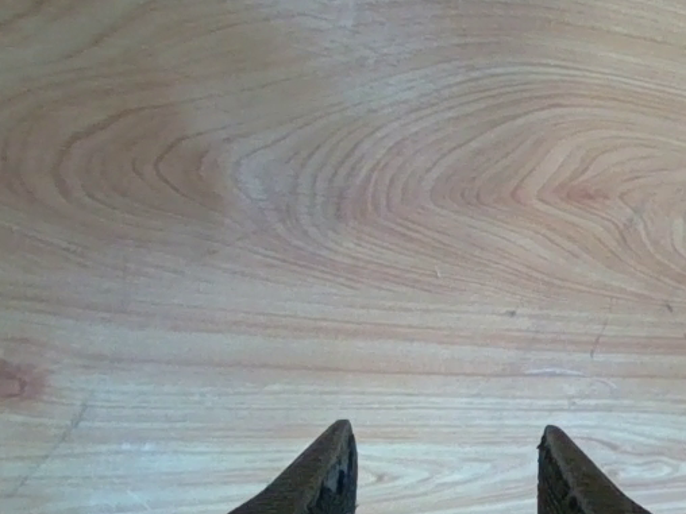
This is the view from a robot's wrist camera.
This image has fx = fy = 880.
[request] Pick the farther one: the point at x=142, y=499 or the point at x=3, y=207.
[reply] The point at x=142, y=499 is farther.
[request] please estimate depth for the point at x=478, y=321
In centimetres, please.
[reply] The point at x=478, y=321 sits about 21.0 centimetres away.
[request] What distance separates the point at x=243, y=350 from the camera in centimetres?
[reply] 19.0 centimetres from the camera.
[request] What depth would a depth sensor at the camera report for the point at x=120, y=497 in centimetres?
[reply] The depth is 20.4 centimetres.
